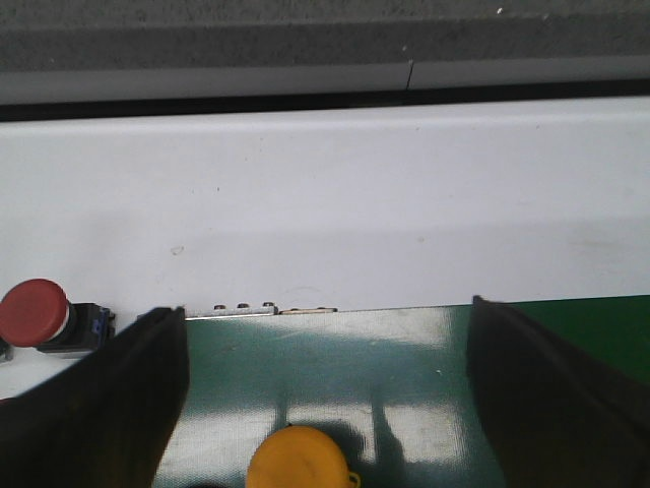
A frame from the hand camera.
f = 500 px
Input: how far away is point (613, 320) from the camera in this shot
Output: roughly 271 millimeters
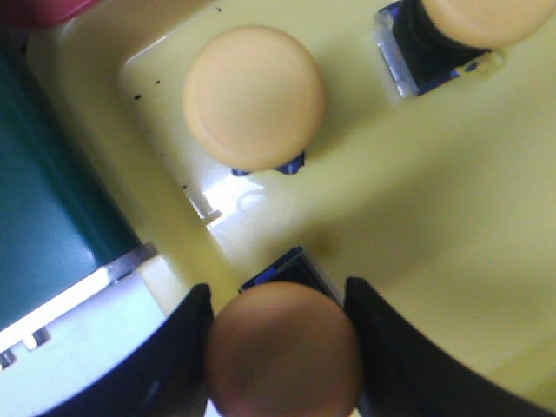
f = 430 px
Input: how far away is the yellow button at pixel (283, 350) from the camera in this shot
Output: roughly 92 millimeters
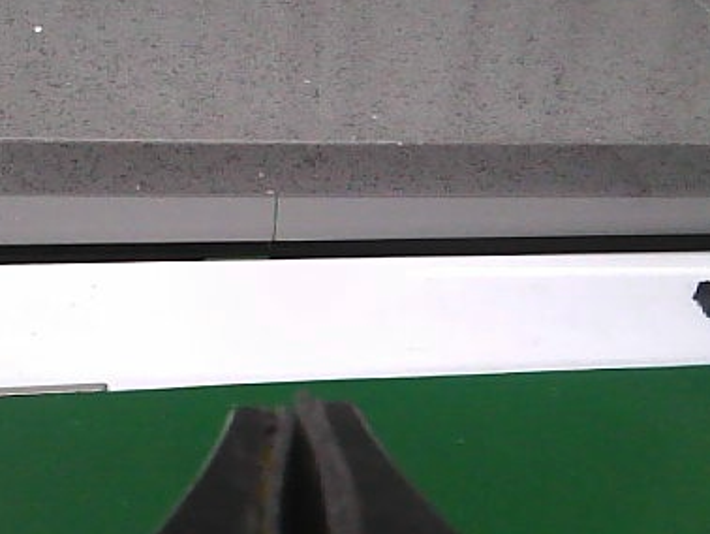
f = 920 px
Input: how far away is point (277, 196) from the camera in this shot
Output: roughly 600 millimeters
